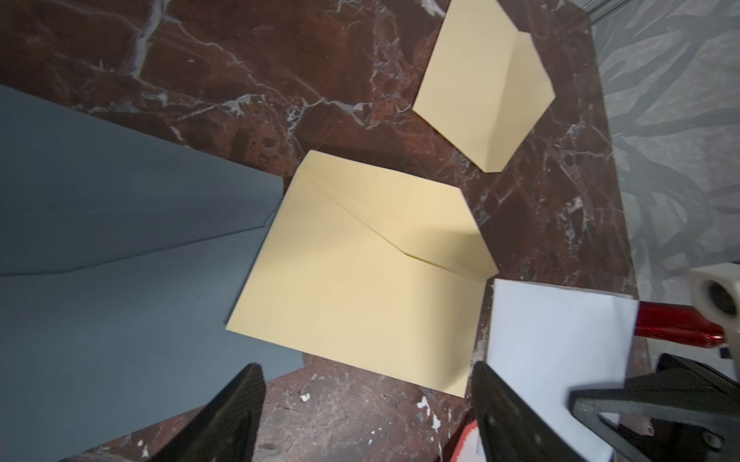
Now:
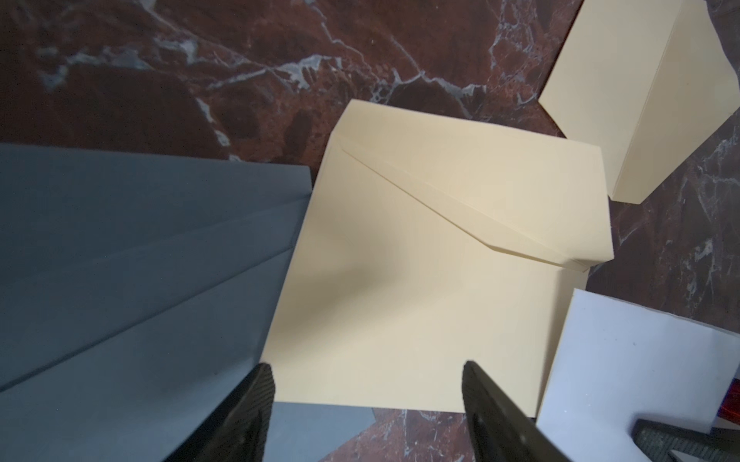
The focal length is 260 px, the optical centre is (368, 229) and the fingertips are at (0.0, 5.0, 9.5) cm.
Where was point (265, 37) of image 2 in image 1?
[212, 87]
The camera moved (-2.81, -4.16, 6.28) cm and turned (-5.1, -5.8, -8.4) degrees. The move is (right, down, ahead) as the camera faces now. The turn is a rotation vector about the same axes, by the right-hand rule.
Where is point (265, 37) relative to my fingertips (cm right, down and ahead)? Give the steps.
In image 1: (212, 87)
Lens distortion: small
Corrected for the turn = (212, 87) rotated by (5.1, 5.8, 8.4) degrees = (262, 44)
Shift in y = 44 - 37 = 7 px, too small to triangulate
Depth ~ 10.5 cm
Right of the camera ~ -4.2 cm
Down from the camera ~ -7.3 cm
From the fingertips = (right, down, depth) - fingertips = (-4.2, -7.3, 10.5) - (0.0, 5.0, 9.5) = (-4.2, -12.3, 1.0) cm
Between the fingers? no
